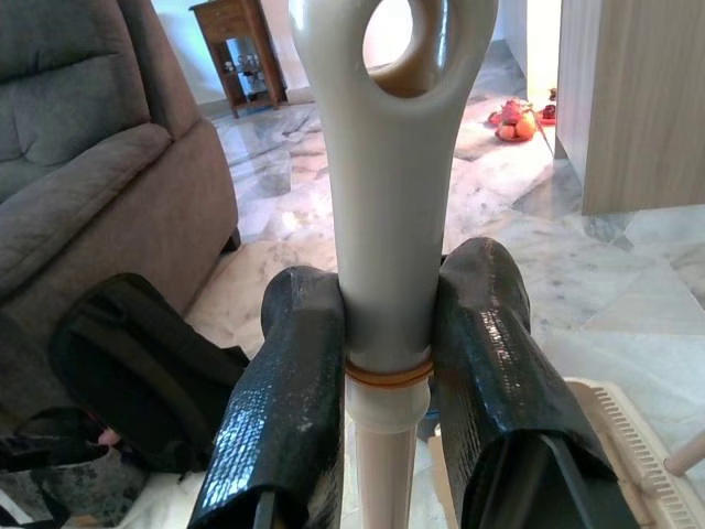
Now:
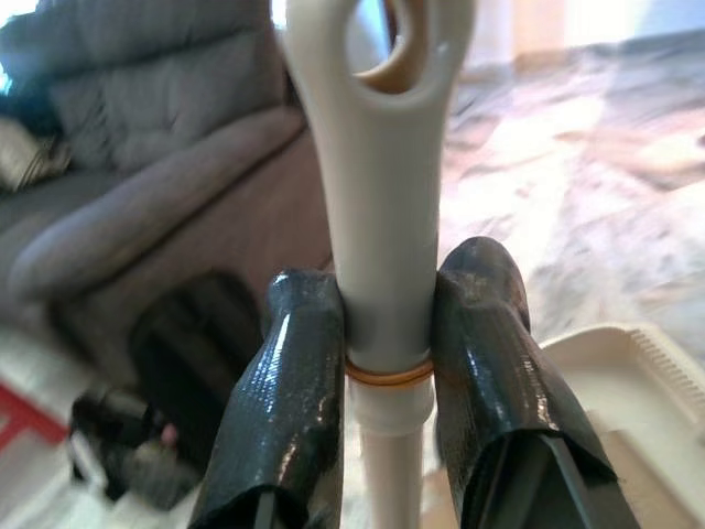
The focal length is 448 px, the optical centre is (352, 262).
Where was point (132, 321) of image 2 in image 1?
[47, 332]
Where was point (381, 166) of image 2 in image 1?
moved
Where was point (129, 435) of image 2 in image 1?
[62, 453]
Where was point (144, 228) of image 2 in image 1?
[44, 239]
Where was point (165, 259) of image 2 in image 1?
[70, 268]
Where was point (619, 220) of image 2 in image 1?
hidden
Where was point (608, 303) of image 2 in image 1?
[452, 243]
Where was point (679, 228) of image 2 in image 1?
[485, 184]
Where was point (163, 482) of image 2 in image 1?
[110, 487]
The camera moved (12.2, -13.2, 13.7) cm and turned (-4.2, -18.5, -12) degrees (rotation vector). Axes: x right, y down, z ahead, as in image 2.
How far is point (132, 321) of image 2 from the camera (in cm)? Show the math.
Same point in image 1: (47, 332)
Lens distortion: small
With the camera's turn undone = (47, 332) rotated by (4.2, 18.5, 12) degrees = (222, 250)
Disparity in x = 222 - 132 = 90 px
Pixels from centre = 222 - 352 = -130 px
Depth = (focal length * move right - pixels from centre * move ahead) / disparity = (448 * 12.2 - (-130) * 13.7) / 90 = (5465.6 - (-1781)) / 90 = 7246.6 / 90 = 80.5 cm
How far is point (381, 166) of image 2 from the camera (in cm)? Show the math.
Same point in image 1: it moved, so can't triangulate
Depth: about 6.9 cm
